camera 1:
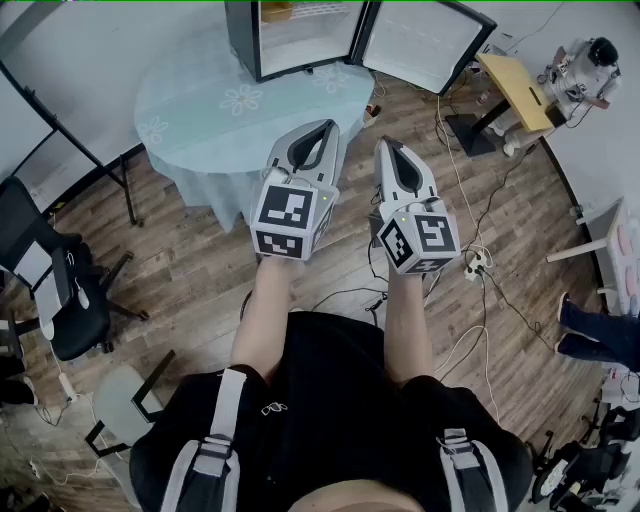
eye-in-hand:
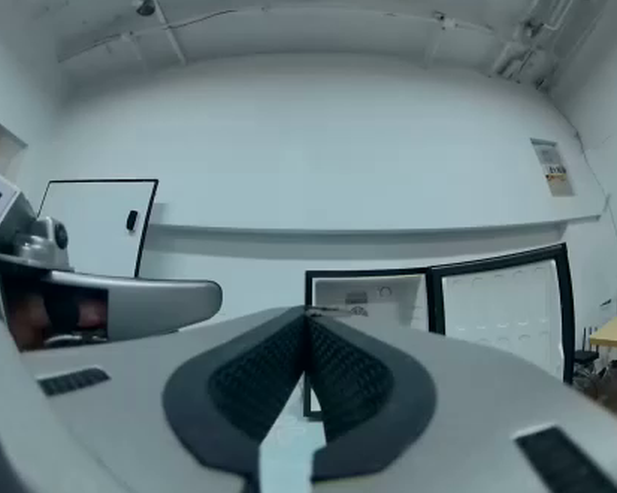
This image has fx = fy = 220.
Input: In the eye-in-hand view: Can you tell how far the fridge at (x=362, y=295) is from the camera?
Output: about 91 centimeters
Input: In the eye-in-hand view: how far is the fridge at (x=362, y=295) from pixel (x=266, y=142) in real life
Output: about 106 centimeters
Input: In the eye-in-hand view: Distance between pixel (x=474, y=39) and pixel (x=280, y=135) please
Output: about 189 centimeters
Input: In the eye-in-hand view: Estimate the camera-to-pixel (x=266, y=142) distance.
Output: about 132 centimeters
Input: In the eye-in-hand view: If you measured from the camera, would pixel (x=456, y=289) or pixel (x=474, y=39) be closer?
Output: pixel (x=456, y=289)
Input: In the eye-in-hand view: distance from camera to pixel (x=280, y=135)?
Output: about 133 centimeters
